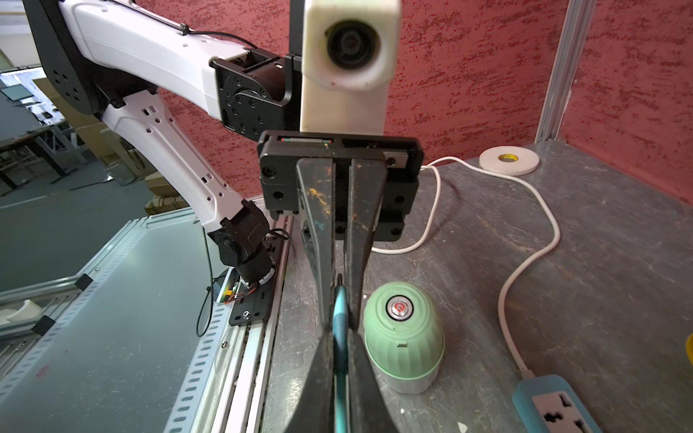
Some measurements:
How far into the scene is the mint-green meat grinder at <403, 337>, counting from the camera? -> Approximately 23.5 cm.
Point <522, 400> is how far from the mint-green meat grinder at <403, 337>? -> Approximately 14.3 cm.
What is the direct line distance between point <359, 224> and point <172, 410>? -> Approximately 41.6 cm.
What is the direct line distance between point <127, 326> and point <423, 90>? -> Approximately 80.2 cm.
